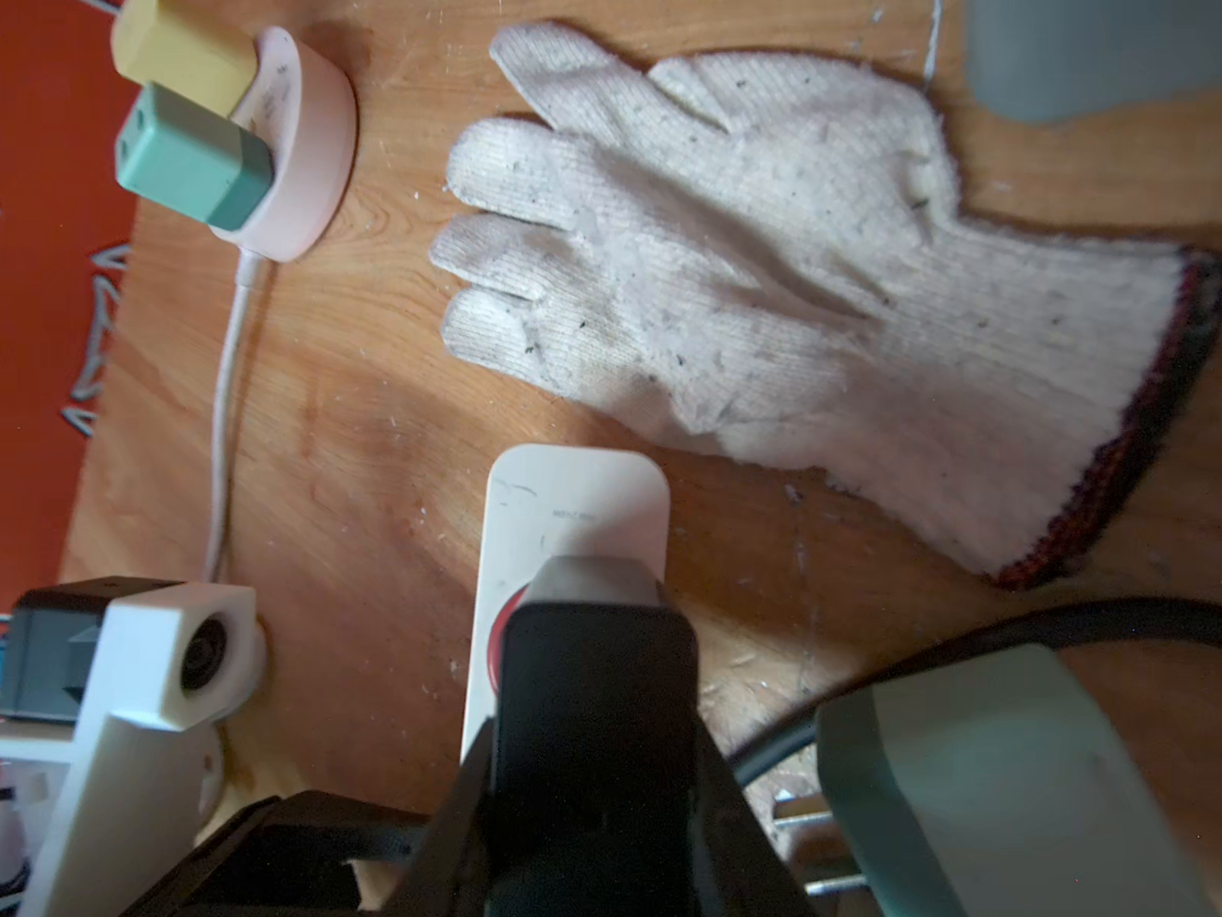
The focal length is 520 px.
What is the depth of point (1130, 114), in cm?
10.3
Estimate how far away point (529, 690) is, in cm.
7.2
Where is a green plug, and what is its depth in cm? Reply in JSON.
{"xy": [189, 161], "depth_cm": 22.0}
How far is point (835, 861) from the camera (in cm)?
11.9
